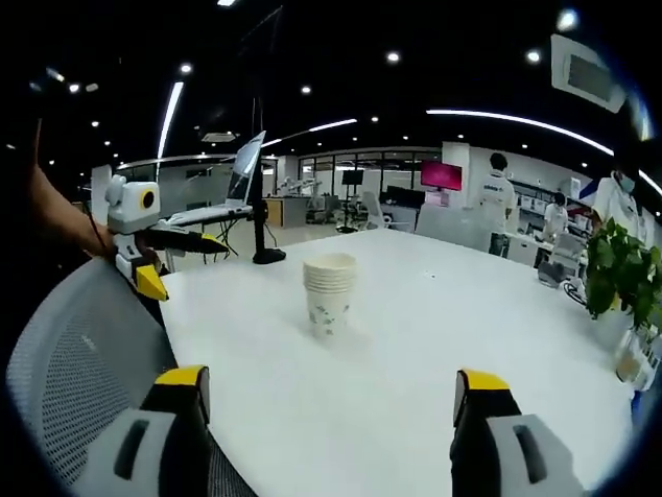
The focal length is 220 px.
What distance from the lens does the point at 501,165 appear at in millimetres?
1726

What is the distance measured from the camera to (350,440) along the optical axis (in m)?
0.147

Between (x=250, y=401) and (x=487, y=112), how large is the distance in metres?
4.347

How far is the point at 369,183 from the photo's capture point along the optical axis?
5.859 metres

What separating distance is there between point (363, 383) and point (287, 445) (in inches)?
4.67

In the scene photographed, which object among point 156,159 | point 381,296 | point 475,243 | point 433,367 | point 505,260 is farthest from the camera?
point 156,159

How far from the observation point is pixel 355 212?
5.410 m

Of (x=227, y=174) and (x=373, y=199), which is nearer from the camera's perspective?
(x=373, y=199)

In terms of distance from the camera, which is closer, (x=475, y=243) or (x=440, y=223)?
(x=475, y=243)

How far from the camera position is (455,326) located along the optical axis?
337 mm

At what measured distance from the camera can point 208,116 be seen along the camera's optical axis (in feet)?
11.519

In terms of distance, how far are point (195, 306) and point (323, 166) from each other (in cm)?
586.9

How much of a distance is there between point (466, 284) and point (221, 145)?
660.0cm

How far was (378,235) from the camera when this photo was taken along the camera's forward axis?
111.3 centimetres

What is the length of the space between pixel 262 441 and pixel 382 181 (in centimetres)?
609.9

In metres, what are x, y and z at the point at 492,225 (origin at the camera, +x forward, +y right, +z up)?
(0.926, 0.848, 0.141)

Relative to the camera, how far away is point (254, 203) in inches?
30.56

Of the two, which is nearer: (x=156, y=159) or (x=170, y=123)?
(x=170, y=123)

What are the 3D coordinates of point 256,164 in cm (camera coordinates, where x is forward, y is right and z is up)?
(59.0, -21.9, 25.1)

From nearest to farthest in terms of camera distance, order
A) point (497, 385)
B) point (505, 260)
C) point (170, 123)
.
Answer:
point (497, 385)
point (505, 260)
point (170, 123)

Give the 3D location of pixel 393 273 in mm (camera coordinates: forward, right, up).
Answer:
(593, 173, -67)

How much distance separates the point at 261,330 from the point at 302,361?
0.095 meters

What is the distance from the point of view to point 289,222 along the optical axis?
523.8 cm
